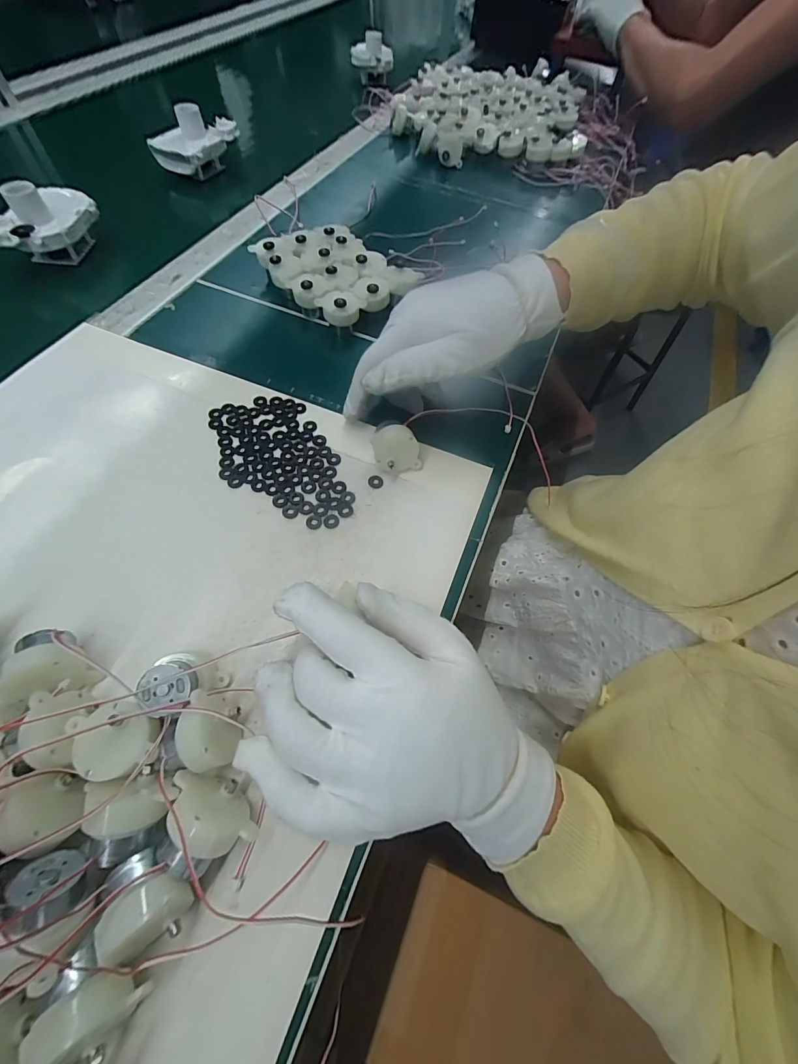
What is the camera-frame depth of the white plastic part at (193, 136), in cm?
46.7
